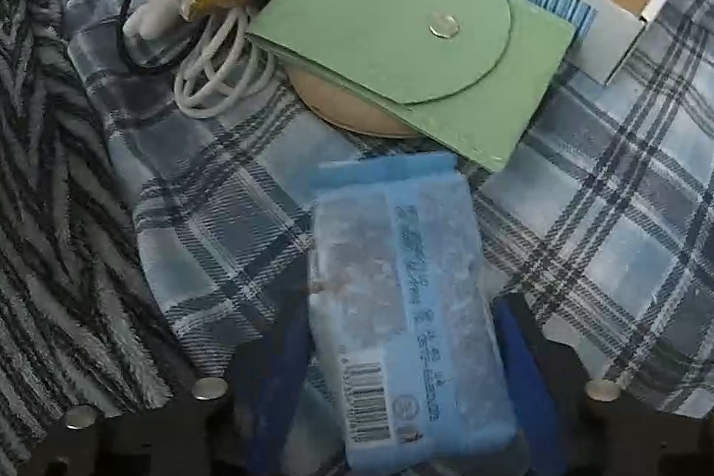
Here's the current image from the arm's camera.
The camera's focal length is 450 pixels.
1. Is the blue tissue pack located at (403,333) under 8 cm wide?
Yes.
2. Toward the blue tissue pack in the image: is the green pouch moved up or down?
Down.
